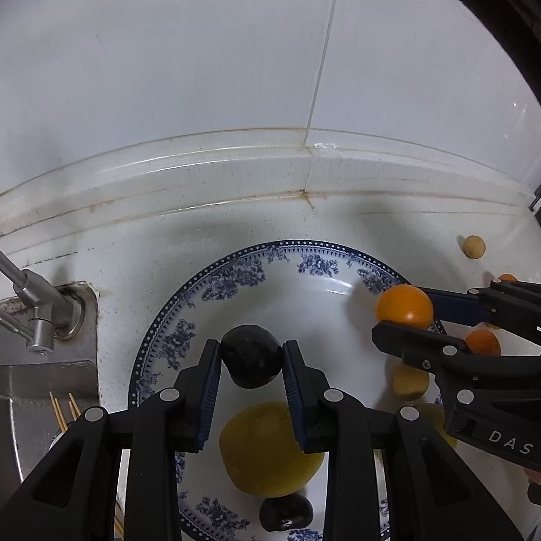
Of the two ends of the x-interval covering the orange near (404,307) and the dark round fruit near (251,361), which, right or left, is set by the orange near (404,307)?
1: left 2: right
2
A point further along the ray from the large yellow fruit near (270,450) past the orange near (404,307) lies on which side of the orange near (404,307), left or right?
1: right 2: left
1
